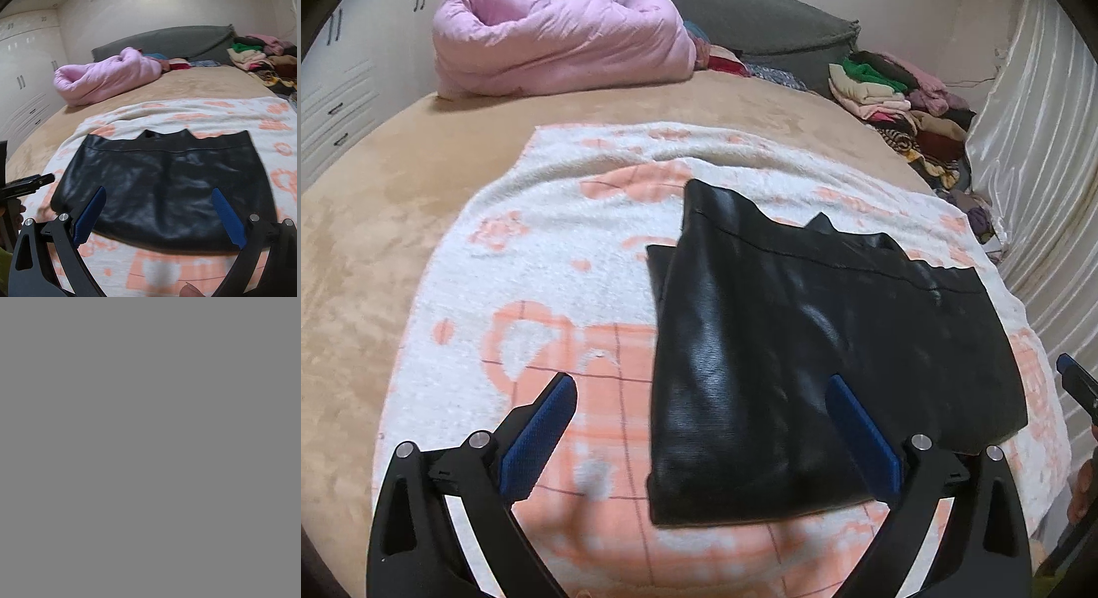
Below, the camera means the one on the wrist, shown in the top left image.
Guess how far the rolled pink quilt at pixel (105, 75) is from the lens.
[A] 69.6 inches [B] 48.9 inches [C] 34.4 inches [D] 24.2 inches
[C] 34.4 inches
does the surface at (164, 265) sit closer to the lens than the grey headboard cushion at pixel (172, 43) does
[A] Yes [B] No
[A] Yes
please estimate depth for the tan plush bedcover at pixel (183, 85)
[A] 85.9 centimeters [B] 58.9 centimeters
[A] 85.9 centimeters
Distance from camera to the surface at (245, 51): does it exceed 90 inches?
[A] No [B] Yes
[A] No
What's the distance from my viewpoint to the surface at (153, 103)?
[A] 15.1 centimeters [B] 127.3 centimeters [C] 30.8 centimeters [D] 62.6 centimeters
[D] 62.6 centimeters
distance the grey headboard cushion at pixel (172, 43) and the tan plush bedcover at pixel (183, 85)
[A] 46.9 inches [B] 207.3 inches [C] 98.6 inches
[A] 46.9 inches
